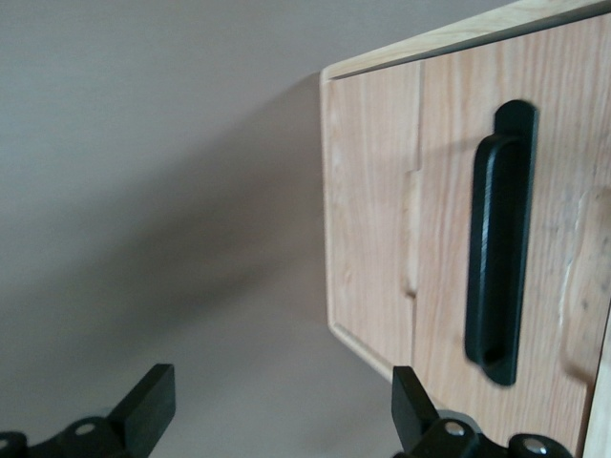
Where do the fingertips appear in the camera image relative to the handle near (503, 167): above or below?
below
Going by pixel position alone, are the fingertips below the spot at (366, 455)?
no
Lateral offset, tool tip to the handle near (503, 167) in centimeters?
right 13.6
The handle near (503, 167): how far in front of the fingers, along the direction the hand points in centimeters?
8.3
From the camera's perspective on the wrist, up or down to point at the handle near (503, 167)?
up
